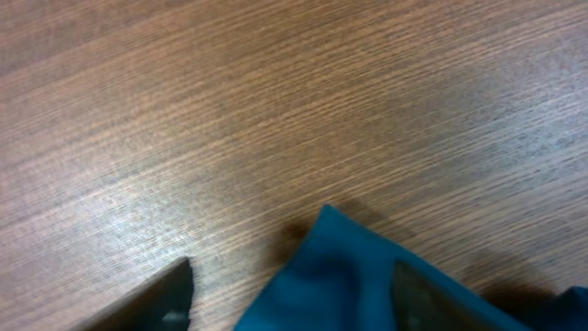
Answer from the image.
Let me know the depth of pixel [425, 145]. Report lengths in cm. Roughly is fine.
15 cm.
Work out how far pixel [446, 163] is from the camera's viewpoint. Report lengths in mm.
144 mm.
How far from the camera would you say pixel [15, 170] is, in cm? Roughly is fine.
15 cm.
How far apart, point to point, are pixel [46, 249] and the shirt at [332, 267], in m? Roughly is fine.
0.14 m.
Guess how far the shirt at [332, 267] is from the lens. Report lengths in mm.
133 mm.
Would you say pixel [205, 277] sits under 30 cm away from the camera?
Yes.
